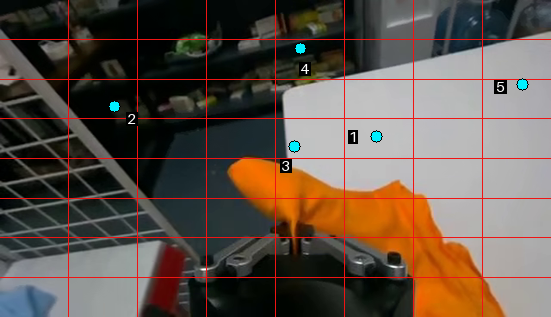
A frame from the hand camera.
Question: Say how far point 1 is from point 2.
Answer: ~2.088 m

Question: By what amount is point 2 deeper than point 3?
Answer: ~1.531 m

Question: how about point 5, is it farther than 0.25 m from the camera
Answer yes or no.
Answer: yes

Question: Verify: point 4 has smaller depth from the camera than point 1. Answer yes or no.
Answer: no

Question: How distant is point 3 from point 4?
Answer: ~1.484 m

